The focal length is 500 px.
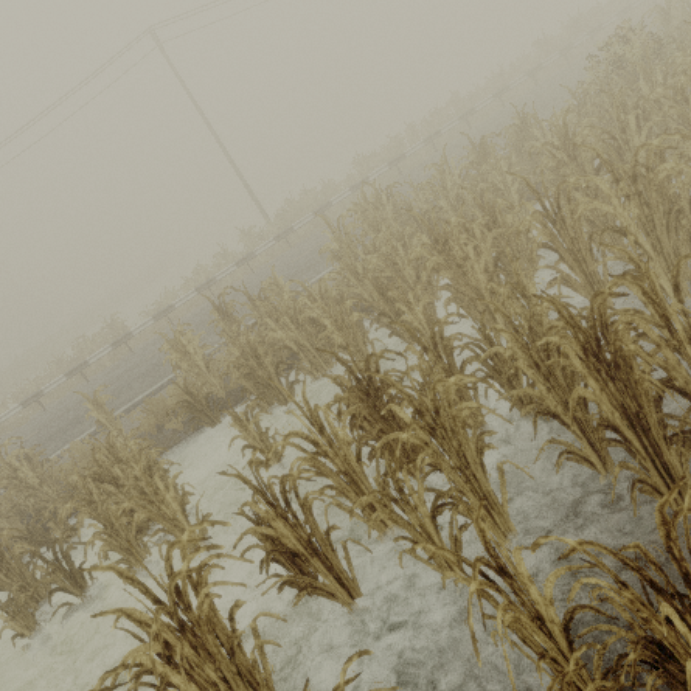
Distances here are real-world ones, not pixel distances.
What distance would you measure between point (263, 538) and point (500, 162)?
26.9 feet

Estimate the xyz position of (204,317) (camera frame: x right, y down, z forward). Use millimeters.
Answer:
(-5000, -1020, 17013)

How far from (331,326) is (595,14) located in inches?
1088

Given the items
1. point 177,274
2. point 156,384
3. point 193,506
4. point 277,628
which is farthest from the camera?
point 177,274

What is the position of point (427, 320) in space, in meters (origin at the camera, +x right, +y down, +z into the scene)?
(1.11, -0.38, 7.07)

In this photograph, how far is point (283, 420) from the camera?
903 centimetres

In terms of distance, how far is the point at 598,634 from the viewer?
3.61 m

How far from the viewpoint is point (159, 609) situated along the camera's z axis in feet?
11.4

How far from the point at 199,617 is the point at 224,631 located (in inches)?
17.0

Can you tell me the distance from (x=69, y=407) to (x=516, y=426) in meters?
15.3

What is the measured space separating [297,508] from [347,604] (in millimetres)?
2194

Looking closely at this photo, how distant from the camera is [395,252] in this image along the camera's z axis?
812 centimetres

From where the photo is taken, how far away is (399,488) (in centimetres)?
407

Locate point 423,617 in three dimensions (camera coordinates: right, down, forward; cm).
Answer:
(60, 216, 440)

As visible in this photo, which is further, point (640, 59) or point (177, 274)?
point (177, 274)

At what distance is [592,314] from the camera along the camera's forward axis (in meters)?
3.42

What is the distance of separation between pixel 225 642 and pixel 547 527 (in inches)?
106

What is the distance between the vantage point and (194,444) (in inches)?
383

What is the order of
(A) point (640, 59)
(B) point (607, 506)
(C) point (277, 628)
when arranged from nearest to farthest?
(B) point (607, 506)
(C) point (277, 628)
(A) point (640, 59)

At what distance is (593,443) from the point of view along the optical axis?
14.2ft

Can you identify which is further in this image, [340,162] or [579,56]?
[340,162]

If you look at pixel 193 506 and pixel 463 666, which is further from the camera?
pixel 193 506
